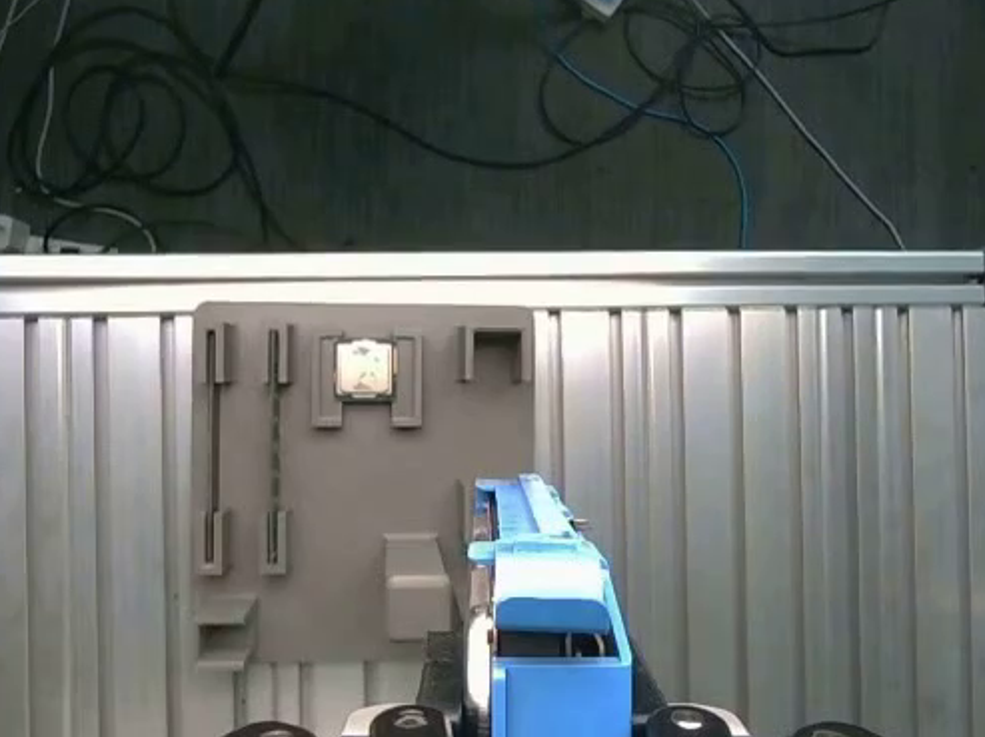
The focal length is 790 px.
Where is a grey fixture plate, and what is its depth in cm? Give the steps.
Position in the image: (292, 558)
Edge pixels: (363, 306), (363, 658)
Span in pixels = 658 − 306 = 352 px
Physical span ≈ 21.2 cm
Depth = focal length × physical span ÷ span in pixels = 790 × 21.2 ÷ 352 = 47.6 cm
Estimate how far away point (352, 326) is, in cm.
47.3
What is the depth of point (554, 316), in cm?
50.0
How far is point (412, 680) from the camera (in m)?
0.485
